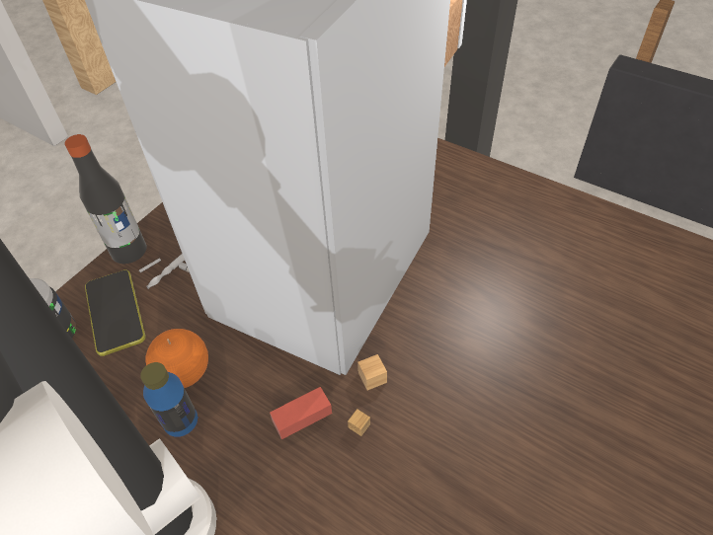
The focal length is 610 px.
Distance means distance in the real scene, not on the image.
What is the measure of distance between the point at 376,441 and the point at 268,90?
0.48 meters

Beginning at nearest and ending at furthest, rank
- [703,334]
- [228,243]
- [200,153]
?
[200,153] → [228,243] → [703,334]

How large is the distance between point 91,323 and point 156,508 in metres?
0.40

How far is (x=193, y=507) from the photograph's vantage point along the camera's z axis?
0.71 meters

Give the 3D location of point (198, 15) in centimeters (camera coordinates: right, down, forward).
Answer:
(-12.9, -20.5, 49.2)

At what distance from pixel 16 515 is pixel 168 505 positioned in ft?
1.49

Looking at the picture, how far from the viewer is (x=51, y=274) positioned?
2.13m

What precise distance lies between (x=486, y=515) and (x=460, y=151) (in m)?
0.67

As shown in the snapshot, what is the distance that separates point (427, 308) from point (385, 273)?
10.3cm

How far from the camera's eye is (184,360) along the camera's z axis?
796 millimetres

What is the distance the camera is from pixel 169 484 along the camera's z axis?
23.99 inches

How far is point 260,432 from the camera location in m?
0.80

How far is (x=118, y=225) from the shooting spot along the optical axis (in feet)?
3.06

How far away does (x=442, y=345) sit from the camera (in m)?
0.88

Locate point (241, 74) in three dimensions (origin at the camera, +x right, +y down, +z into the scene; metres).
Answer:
(-0.098, -0.165, 0.517)

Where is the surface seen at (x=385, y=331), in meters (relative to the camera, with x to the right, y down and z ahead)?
(0.043, 0.094, 0.897)

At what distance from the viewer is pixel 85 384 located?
46.6cm

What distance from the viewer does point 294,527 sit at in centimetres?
72.2

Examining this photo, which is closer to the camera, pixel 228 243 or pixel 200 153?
pixel 200 153

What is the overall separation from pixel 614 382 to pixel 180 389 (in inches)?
22.73

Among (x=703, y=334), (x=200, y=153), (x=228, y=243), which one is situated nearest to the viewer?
(x=200, y=153)
